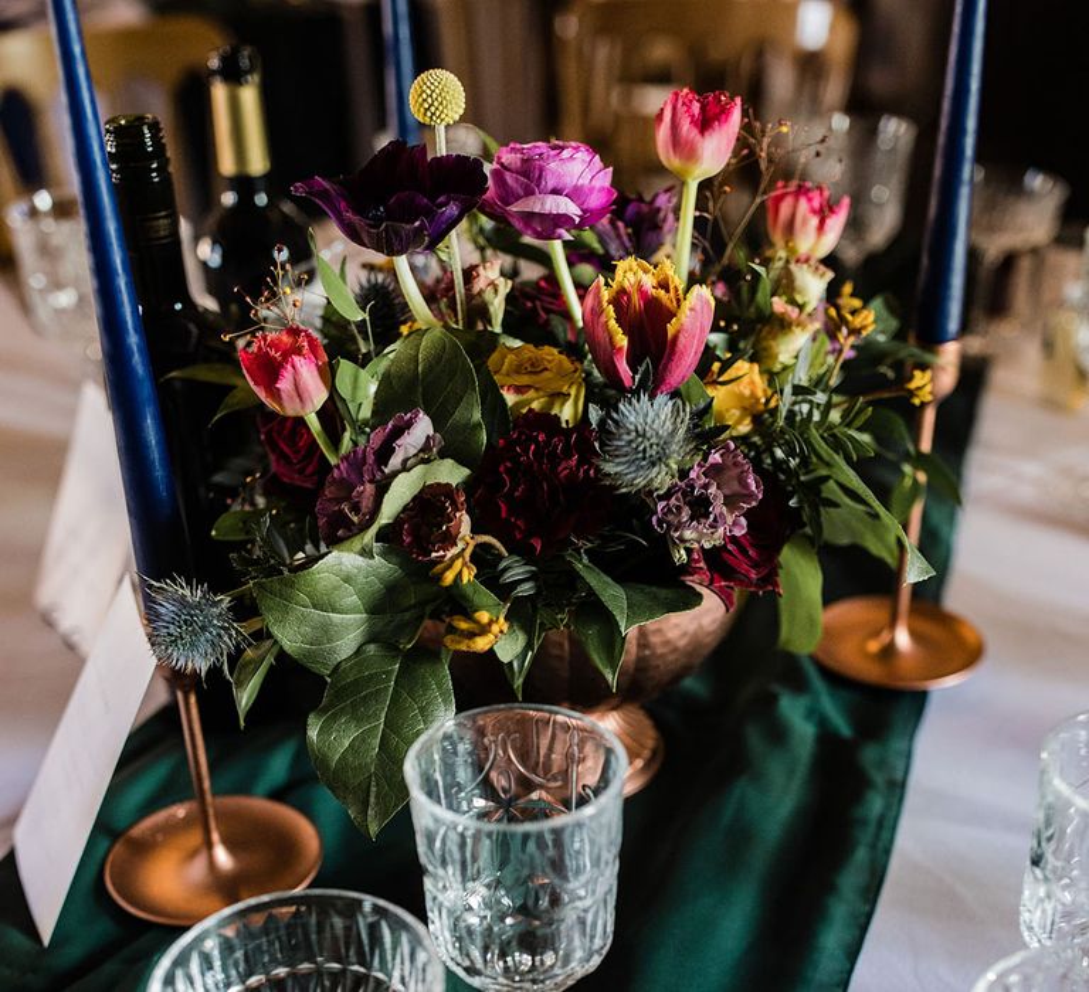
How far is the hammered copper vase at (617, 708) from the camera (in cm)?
60.1
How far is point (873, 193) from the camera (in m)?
1.187
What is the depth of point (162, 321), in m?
0.624
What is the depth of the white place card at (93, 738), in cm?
55.5
